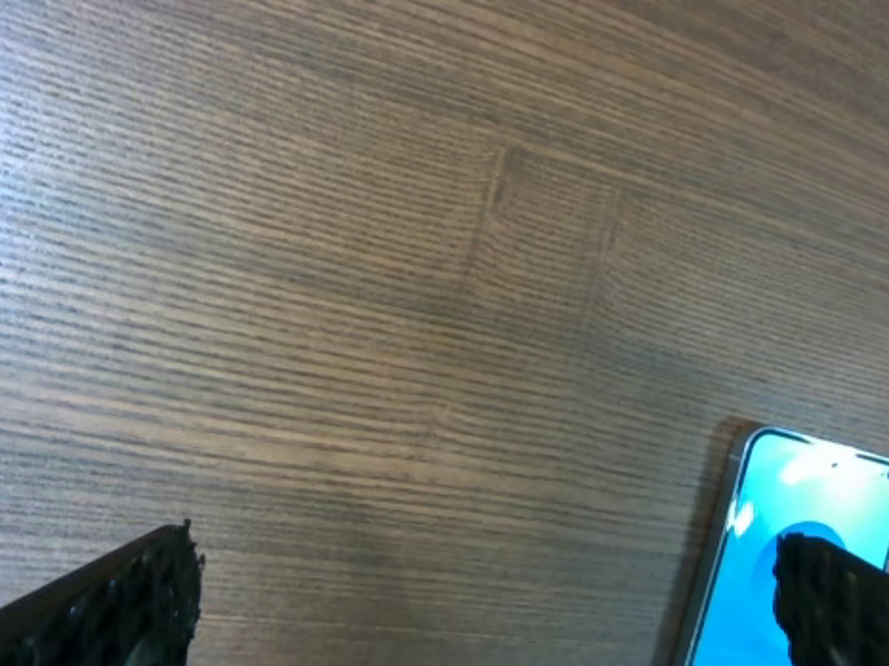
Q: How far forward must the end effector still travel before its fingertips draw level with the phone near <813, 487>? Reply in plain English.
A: To be level with the phone near <813, 487>, the gripper must still advance 0.089 m.
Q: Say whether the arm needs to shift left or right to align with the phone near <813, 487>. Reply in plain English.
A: Measured against the claw, the phone near <813, 487> lies right.
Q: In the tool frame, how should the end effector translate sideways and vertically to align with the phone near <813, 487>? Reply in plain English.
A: The in-plane displacement from the gripper axis to the phone near <813, 487> amounts to 0.103 m right and 0.057 m down.
